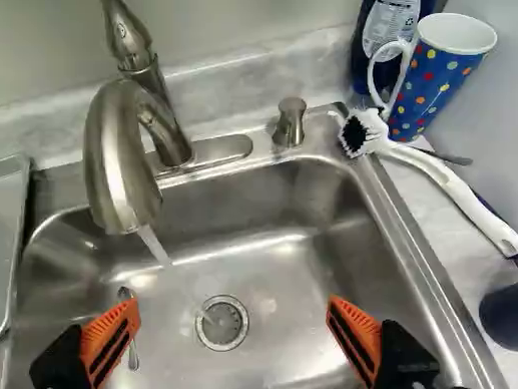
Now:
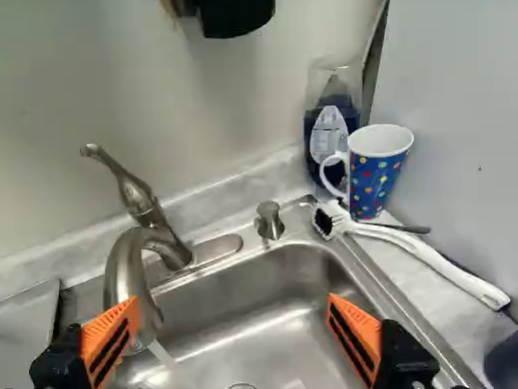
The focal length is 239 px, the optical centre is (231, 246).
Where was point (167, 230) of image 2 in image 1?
[167, 107]
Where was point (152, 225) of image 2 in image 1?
[149, 92]
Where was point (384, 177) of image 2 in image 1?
[445, 86]
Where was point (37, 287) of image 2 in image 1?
[3, 163]
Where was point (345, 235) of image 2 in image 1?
[372, 156]
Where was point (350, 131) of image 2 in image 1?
[421, 15]
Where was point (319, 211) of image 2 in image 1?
[352, 119]
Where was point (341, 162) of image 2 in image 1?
[399, 57]
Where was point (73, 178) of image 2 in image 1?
[44, 12]
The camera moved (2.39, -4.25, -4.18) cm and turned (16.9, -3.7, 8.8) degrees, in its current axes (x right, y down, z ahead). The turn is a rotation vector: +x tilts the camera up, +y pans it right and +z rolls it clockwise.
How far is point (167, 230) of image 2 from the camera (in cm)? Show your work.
Match in image 1: (167, 107)
Lens distortion: small
With the camera's turn undone = (167, 107) rotated by (-16.9, 3.7, -8.8) degrees = (176, 199)
Shift in y = 199 - 230 = -31 px
Pixels from centre = 199 - 246 = -47 px
Depth = (focal length × move down - pixels from centre × move ahead) / shift = (239 × (-4.25) - (-47) × (-4.18)) / (-31) = (-1015.75 - 196.46) / (-31) = -1212.21 / (-31) = 39.1 cm
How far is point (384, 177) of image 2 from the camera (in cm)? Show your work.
Match in image 1: (445, 86)
Lens distortion: too large to triangulate
Estimated depth ≈ 36.2 cm
